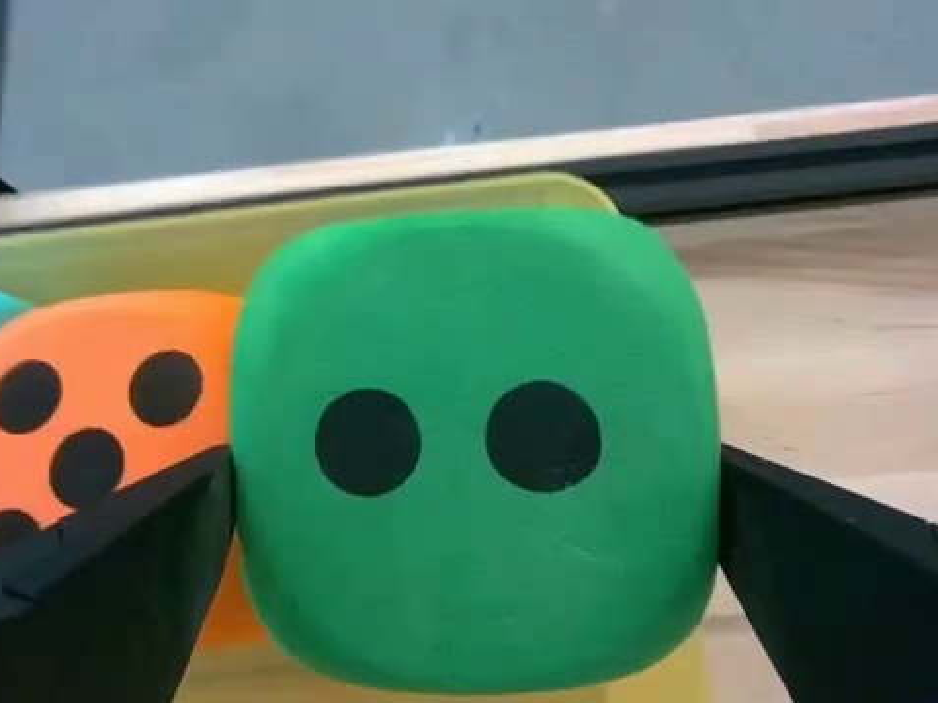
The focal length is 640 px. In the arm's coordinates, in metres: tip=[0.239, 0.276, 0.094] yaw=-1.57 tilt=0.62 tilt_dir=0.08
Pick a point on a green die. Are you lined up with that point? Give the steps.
Green die: at (475, 440)
Where the gripper would land if it went straight down: (472, 467)
Offset right in the image ~ 0.000 m
Offset up in the image ~ 0.002 m
Image right, in the arm's axes = (cos(yaw), sin(yaw)) = (cos(-1.57), sin(-1.57)) = (0.001, -1.000)
Image up, in the arm's axes = (-sin(yaw), cos(yaw)) = (1.000, 0.001)
Move = offset right * image right + offset up * image up = 0.000 * (0.001, -1.000) + 0.002 * (1.000, 0.001) = (0.002, 0.000) m
New position = tip + move = (0.239, 0.276) + (0.002, 0.000) = (0.241, 0.276) m
Length of the move = sqrt(0.002**2 + 0.000**2) = 0.002 m
Lined up (within 0.02 m)? 0.002 < 0.02, so yes
